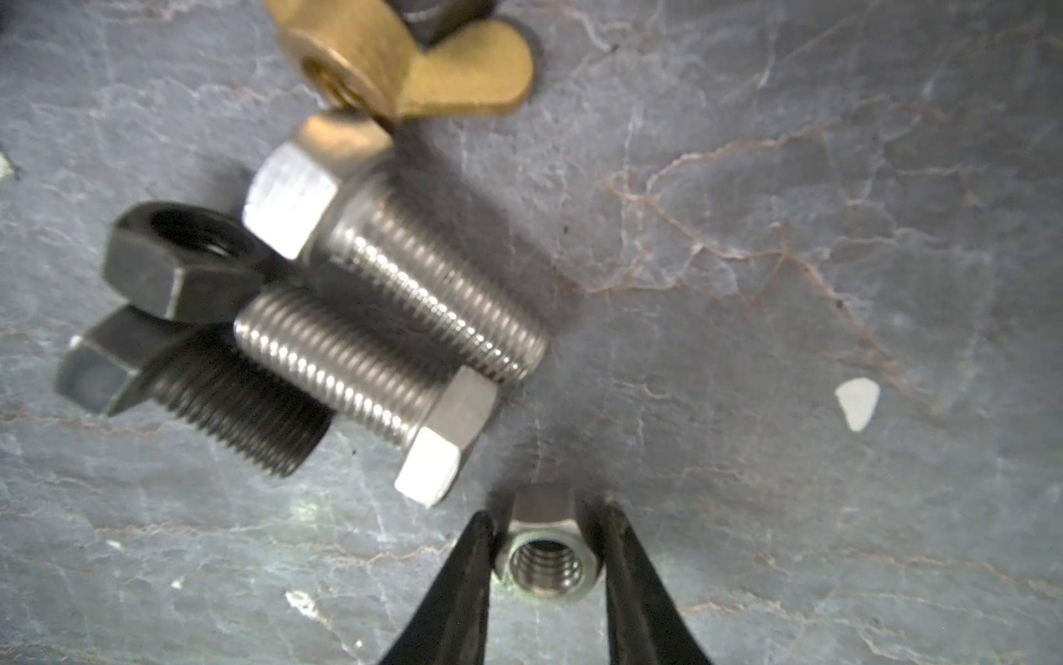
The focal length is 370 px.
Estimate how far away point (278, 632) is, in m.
0.117
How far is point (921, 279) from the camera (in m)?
0.073
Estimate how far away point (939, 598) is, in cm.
9.6
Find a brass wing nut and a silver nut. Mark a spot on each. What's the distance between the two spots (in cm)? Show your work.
Brass wing nut: pixel (349, 42), depth ~ 5.2 cm
Silver nut: pixel (548, 562), depth ~ 9.3 cm
Difference across the image ~ 9.6 cm
Depth difference = 9.3 - 5.2 = 4.1 cm
Total distance = sqrt(difference across the image**2 + depth difference**2) = sqrt(9.6**2 + 4.1**2) = 10.4 cm
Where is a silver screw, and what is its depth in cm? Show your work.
Pixel: (429, 414)
Edges: (236, 318), (468, 448)
Size in pixels = sqrt((468 - 236)**2 + (448 - 318)**2) = 266 px
Actual size ~ 4.9 cm
Distance = focal length * actual size / size in pixels = 370 * 4.9 / 266 = 6.8 cm
